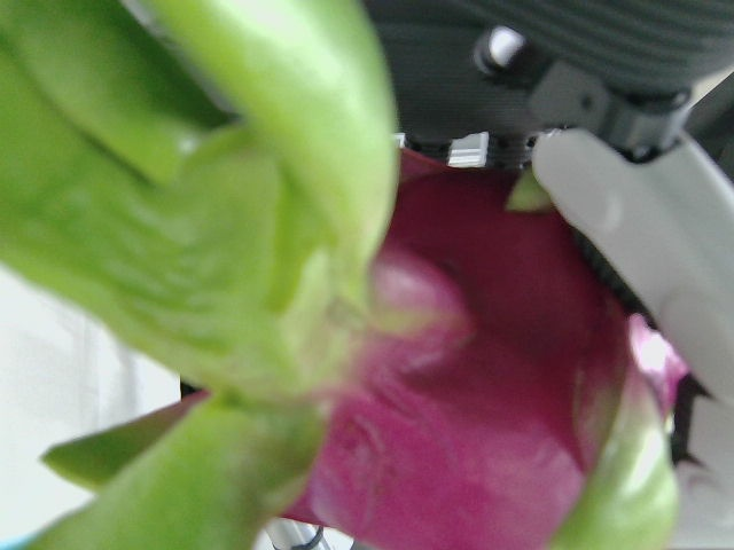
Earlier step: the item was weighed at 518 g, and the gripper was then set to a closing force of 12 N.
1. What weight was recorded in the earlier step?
It was 518 g.
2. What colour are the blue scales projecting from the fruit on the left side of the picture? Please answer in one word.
Green
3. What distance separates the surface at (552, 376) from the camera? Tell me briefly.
In this image, the depth of the surface at (552, 376) is roughly 9.9 cm.
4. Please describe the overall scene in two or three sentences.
A pink dragon fruit with green, leaf-like scales fills much of the view, very close to the camera and somewhat blurred. Dark ribbed parts and a pale grey mechanical piece, apparently belonging to the gripper, appear along the top and right. A bright white area is visible at the left edge.
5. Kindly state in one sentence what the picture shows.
The picture shows a close-up of a dragon fruit beside dark and pale grey mechanical parts.
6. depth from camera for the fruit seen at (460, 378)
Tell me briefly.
The depth of the fruit seen at (460, 378) is 9.8 cm.
